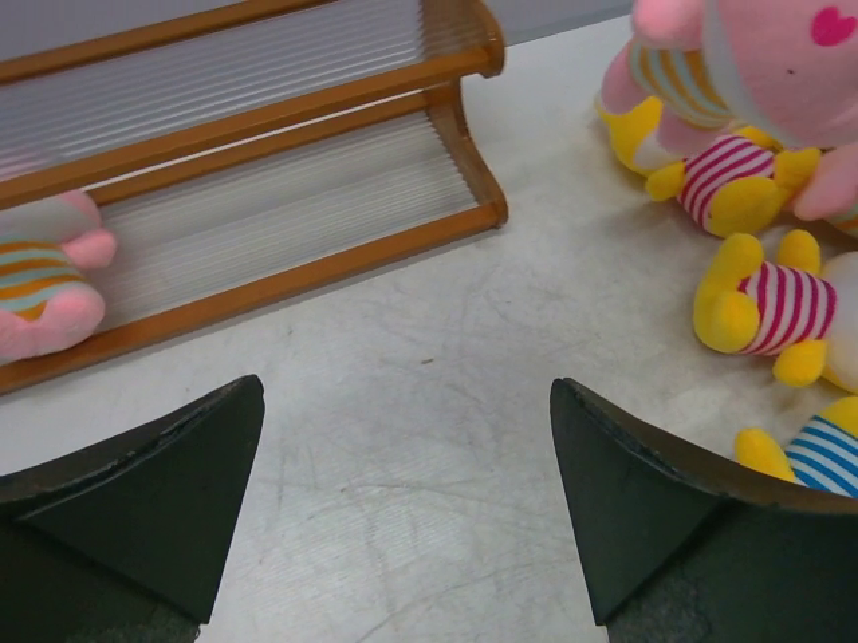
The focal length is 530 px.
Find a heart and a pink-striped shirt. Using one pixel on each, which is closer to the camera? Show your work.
Heart: at (833, 30), depth ≈ 20.7 cm
Pink-striped shirt: at (797, 302), depth ≈ 38.2 cm
Depths: 20.7 < 38.2
Closer to the camera: heart
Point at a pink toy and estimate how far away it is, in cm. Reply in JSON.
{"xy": [55, 237], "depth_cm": 41.6}
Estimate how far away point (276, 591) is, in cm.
36.5
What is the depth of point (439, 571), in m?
0.368
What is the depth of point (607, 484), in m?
0.102
